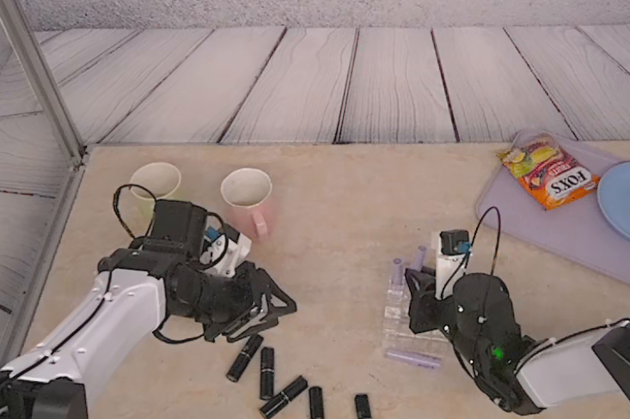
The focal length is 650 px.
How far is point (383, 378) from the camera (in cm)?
93.5
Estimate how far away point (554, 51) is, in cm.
111.3
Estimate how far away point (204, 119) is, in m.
1.231
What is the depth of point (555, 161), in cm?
115.6
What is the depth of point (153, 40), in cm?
109.6
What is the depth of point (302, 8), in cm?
105.3
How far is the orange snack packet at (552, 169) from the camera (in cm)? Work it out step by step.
Actual size ≈ 14.1 cm
Edge pixels: (527, 140), (577, 198)
Apparent size = sqrt((577 - 527)^2 + (198 - 140)^2) = 77 px
Depth = focal length * actual size / apparent size = 650 * 14.1 / 77 = 119.0 cm
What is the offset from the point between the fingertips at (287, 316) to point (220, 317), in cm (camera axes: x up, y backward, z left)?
1.6, 9.0, 7.2
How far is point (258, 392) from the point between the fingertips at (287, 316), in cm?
13.6
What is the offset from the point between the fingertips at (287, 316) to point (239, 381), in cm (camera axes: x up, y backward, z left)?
-10.6, -6.7, 7.5
